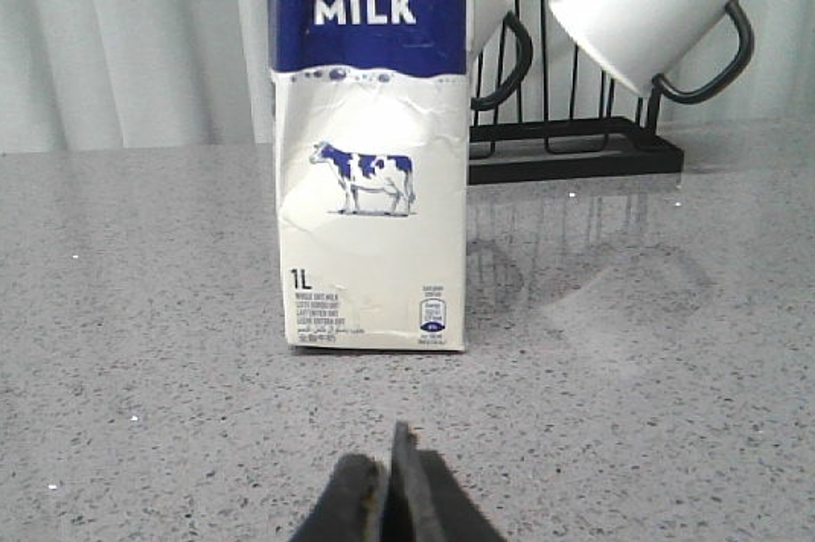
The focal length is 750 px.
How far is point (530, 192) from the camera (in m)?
0.515
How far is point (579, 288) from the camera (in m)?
0.365
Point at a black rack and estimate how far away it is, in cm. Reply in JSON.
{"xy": [541, 145], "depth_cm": 62.8}
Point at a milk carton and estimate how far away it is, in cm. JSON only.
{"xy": [369, 72], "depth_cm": 26.2}
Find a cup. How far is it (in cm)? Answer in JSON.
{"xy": [636, 38], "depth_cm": 47.1}
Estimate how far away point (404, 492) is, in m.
0.105
